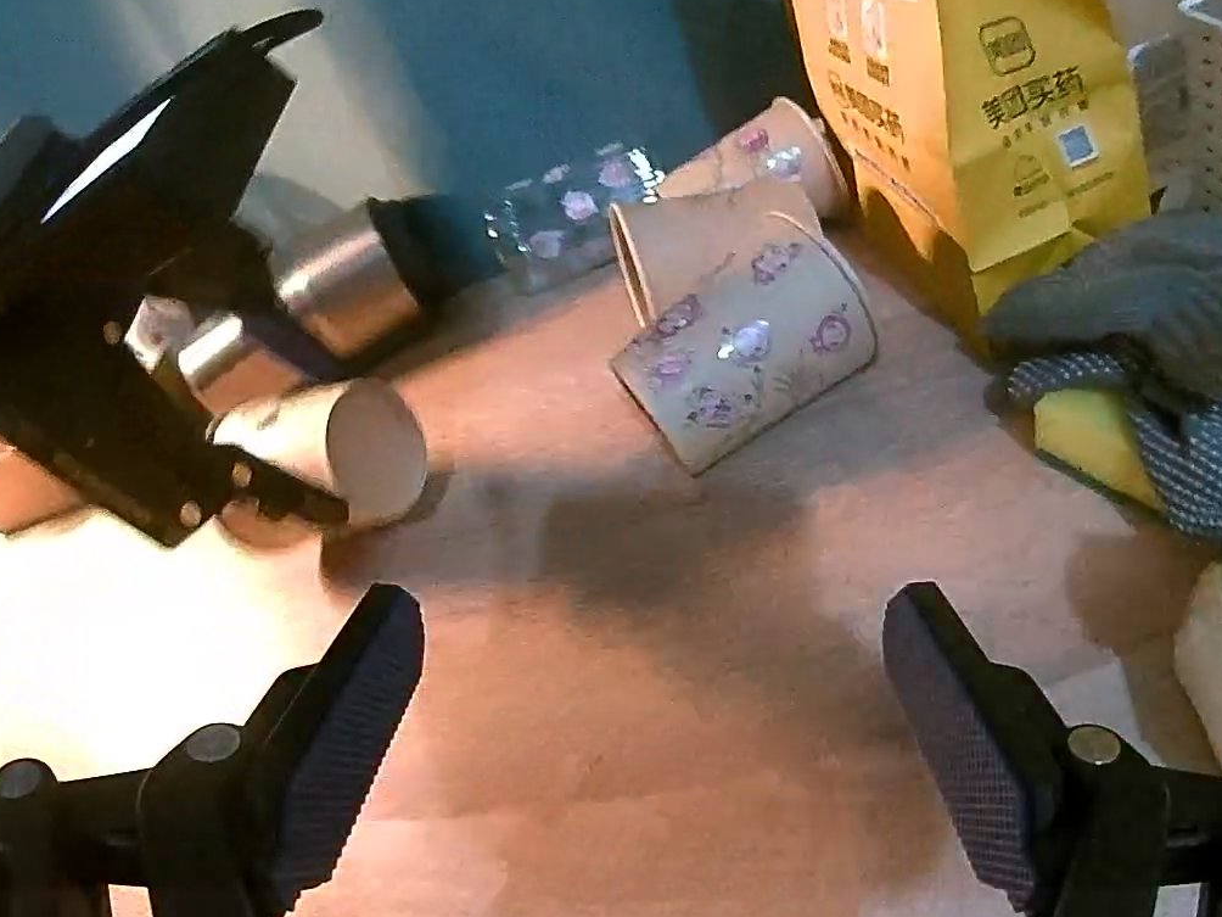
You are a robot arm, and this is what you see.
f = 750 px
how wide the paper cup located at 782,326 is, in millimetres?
Around 53 mm, I'd say.
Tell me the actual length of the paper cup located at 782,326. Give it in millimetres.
Estimated 84 mm.
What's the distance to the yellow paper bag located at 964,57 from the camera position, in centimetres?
Estimated at 21.0 cm.
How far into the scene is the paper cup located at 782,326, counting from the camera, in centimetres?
24.5 cm or so.
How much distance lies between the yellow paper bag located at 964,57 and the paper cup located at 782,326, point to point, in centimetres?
It comes to 11.0 cm.
